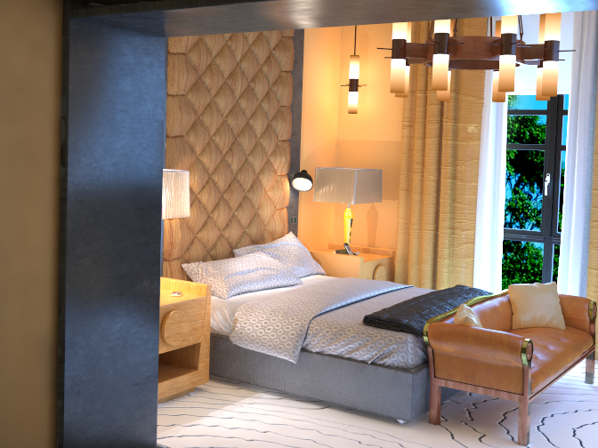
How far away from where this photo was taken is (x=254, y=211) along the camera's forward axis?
644 centimetres

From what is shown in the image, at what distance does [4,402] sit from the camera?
328cm

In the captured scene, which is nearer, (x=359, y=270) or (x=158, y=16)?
(x=158, y=16)

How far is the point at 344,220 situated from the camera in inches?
276

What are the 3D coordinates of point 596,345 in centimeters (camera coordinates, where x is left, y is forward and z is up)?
(-235, 620, -96)

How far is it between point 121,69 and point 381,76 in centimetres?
405

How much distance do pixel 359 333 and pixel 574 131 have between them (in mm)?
2746

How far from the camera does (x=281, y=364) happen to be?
16.5 ft

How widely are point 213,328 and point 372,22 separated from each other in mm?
2818

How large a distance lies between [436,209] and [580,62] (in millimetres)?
1695

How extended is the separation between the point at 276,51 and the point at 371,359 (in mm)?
2961

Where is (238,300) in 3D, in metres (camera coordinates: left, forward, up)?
(0.42, 5.47, -0.53)

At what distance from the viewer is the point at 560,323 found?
546cm

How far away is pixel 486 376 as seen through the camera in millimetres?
4438

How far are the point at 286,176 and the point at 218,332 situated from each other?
74.2 inches

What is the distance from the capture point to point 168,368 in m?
5.09

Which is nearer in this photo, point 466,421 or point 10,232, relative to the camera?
point 10,232

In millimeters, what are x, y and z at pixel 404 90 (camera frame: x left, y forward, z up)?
(-634, 4702, 805)

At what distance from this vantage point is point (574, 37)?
617 centimetres

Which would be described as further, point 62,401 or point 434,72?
point 434,72

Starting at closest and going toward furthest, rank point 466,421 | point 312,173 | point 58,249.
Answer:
1. point 58,249
2. point 466,421
3. point 312,173

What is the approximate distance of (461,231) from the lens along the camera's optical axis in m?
6.76

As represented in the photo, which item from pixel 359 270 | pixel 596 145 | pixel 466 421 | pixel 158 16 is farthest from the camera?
pixel 359 270
